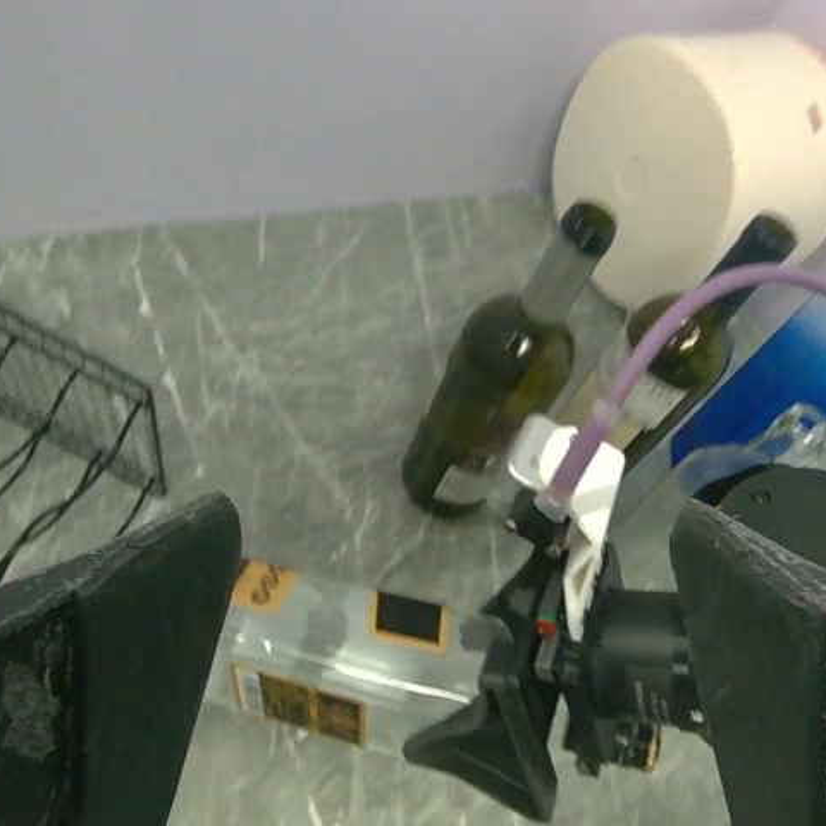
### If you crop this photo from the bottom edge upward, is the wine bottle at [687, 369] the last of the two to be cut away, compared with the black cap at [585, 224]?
no

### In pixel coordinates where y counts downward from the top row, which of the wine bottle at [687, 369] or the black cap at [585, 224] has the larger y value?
the wine bottle

